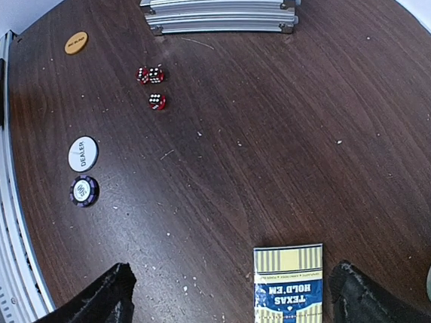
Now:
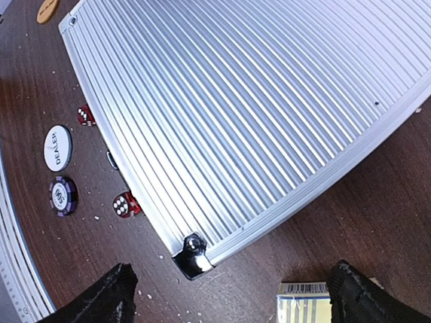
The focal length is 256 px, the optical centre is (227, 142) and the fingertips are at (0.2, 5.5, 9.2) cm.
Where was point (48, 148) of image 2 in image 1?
[73, 153]
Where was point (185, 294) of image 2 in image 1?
[185, 262]
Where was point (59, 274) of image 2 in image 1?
[64, 259]
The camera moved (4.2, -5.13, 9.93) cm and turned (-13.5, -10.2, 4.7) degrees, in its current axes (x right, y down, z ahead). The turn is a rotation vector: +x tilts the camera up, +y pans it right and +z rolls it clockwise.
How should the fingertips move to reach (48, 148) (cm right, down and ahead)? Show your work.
Match in image 1: (73, 153)
Lens distortion: too large to triangulate
Depth by eye ≈ 22.8 cm
Right of the camera ≈ -19.2 cm
Down from the camera ≈ 0.6 cm
From the fingertips = (right, down, depth) − fingertips = (-19.2, 0.6, 22.8) − (0.2, 5.5, 9.2) = (-19.4, -4.9, 13.6) cm
Would the fingertips close on that exact spot? no
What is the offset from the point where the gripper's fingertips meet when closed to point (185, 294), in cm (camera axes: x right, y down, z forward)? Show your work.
Match in image 1: (185, 262)
Lens distortion: too large to triangulate
Depth by eye ≈ 17.1 cm
Right of the camera ≈ -3.2 cm
Down from the camera ≈ 11.7 cm
From the fingertips = (right, down, depth) − fingertips = (-3.2, 11.7, 17.1) − (0.2, 5.5, 9.2) = (-3.4, 6.2, 7.9) cm
Would the fingertips close on that exact spot? no
